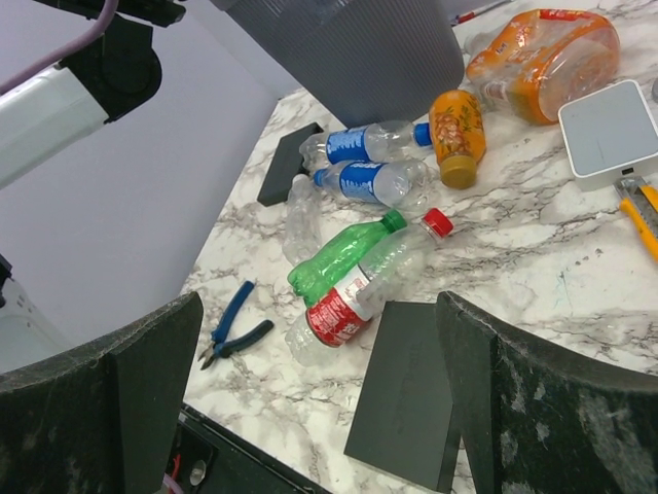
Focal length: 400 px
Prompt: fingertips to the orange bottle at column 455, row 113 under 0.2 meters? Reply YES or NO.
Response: NO.

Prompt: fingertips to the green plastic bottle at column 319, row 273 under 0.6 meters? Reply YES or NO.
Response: YES.

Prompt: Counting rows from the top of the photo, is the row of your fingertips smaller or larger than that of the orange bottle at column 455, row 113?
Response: Larger.

